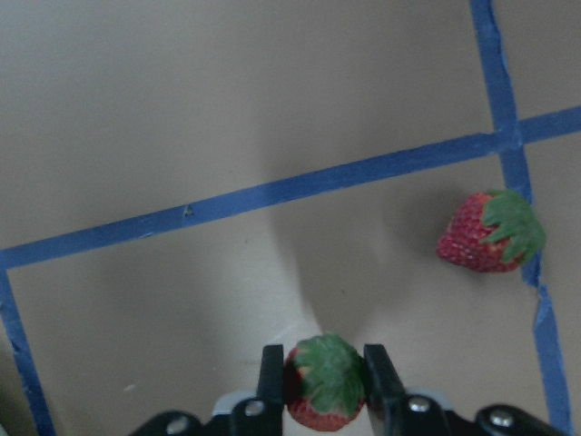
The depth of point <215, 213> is 18 centimeters.
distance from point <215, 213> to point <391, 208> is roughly 8 centimeters
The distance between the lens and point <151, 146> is 18 centimeters.
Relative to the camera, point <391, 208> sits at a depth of 18 centimeters.
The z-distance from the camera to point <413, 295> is 18 centimeters.
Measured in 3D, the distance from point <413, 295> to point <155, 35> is 16 centimeters.
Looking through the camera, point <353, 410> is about 14 centimeters away.
